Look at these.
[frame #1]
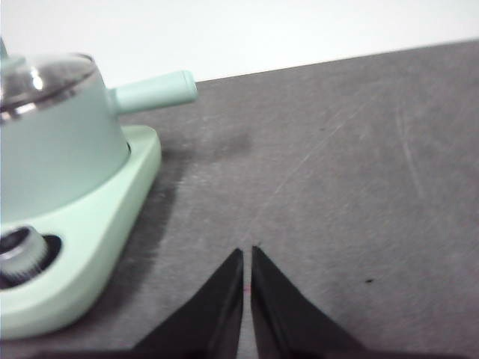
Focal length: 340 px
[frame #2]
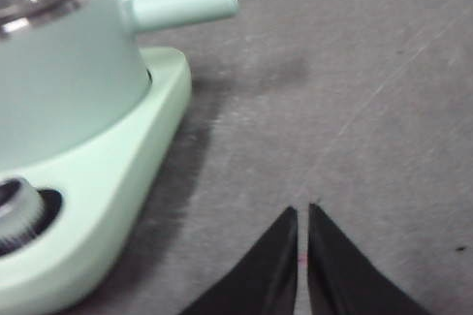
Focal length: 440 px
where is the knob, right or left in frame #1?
left
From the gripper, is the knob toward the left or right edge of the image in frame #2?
left
